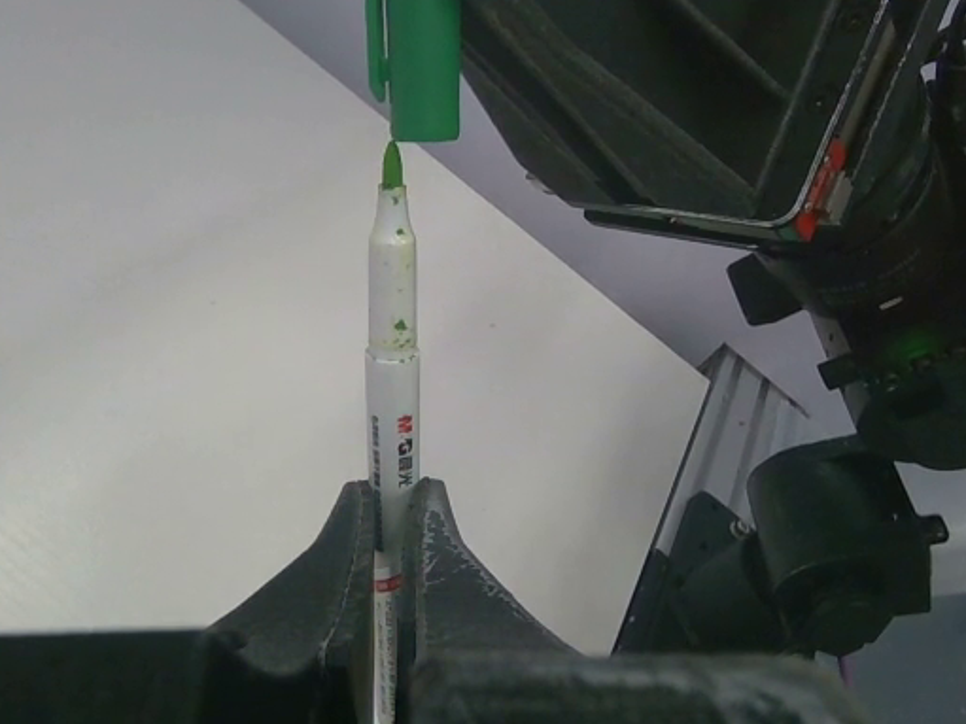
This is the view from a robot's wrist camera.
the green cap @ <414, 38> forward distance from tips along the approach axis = 28 mm.
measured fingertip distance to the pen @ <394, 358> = 33 mm.
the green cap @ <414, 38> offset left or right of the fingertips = Right by 5 mm.
